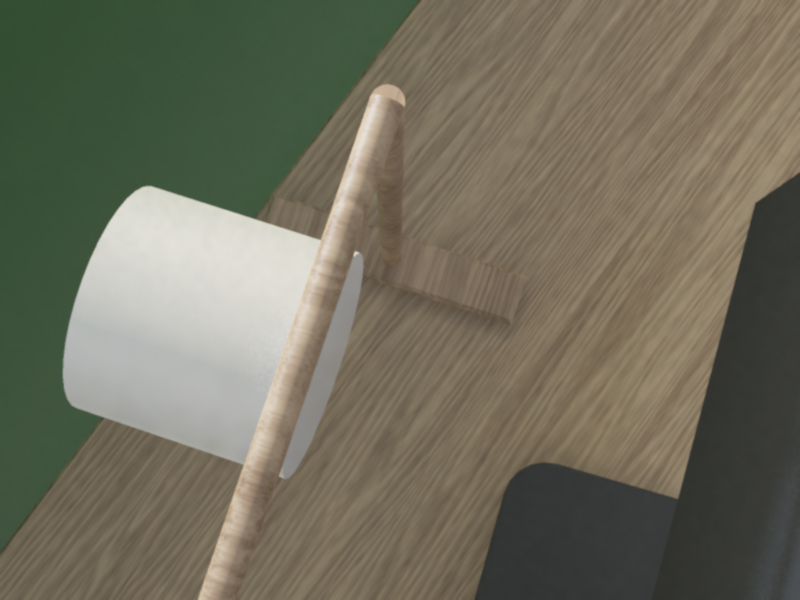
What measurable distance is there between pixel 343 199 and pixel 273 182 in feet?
3.746

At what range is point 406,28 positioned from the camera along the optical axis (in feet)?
2.630

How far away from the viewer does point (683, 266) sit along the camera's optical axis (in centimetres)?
78.5

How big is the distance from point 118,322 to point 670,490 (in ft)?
1.386

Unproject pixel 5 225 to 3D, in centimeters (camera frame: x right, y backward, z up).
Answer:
(-27.0, -88.8, 5.1)

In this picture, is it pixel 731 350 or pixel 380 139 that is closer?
pixel 380 139

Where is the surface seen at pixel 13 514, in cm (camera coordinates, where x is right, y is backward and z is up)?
(-43.7, -146.4, -24.3)

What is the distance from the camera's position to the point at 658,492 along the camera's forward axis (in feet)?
2.523

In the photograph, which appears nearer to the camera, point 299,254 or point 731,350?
point 299,254

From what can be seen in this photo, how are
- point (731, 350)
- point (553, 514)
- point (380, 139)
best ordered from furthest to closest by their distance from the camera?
point (553, 514) > point (731, 350) > point (380, 139)

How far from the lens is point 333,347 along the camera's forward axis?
498mm

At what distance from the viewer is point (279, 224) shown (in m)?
0.773

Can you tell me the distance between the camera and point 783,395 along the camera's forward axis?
54.0cm

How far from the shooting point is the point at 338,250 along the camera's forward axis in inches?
16.35

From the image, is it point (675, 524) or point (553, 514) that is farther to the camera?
point (553, 514)

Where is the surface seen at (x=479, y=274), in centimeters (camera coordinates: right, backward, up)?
(4.7, -77.0, 1.5)

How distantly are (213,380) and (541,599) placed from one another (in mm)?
364

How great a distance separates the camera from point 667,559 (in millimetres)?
663

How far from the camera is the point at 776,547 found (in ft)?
1.613

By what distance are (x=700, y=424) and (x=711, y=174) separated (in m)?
0.186

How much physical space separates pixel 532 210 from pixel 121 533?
313 millimetres

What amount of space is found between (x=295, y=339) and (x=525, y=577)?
1.262ft

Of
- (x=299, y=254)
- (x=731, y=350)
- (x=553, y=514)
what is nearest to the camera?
(x=299, y=254)
